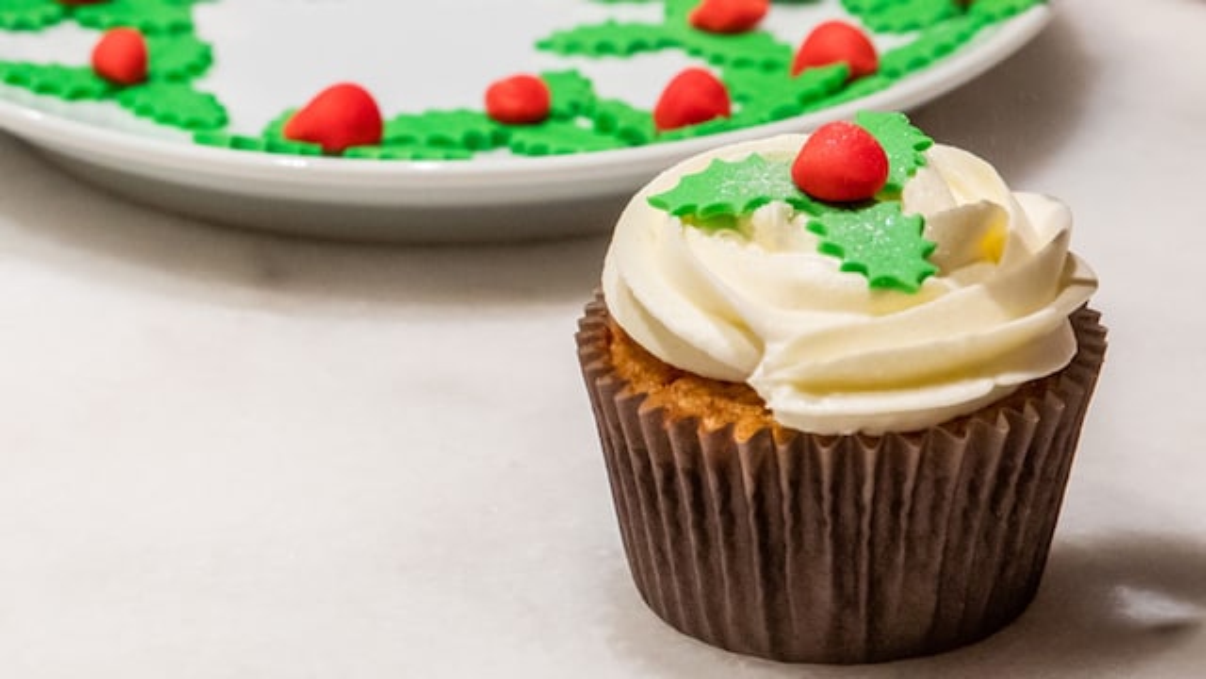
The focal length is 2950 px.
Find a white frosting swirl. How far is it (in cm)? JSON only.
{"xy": [845, 317], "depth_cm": 37.8}
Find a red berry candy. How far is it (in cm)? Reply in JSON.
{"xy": [841, 165], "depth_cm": 39.1}
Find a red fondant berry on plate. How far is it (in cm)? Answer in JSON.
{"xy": [338, 119], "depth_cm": 51.5}
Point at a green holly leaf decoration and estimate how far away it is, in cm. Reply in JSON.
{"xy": [732, 189], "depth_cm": 39.8}
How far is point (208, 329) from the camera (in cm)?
49.2
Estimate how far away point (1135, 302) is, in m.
0.49
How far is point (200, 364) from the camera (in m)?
0.48
